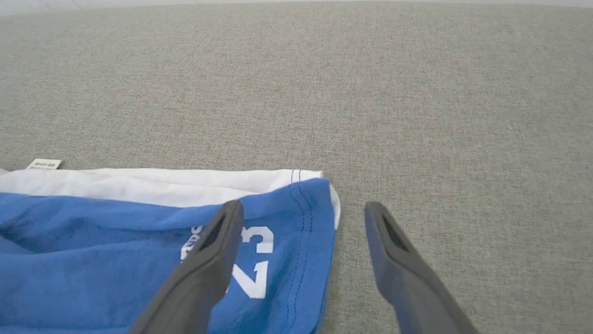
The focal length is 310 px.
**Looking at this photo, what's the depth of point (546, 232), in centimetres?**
16.6 cm

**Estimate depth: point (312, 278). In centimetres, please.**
15.7 cm

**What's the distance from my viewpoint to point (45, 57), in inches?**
13.2 in

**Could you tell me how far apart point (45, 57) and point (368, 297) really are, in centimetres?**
40.4 cm

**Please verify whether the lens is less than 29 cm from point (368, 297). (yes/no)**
yes

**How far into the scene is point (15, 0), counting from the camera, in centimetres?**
56.1 cm

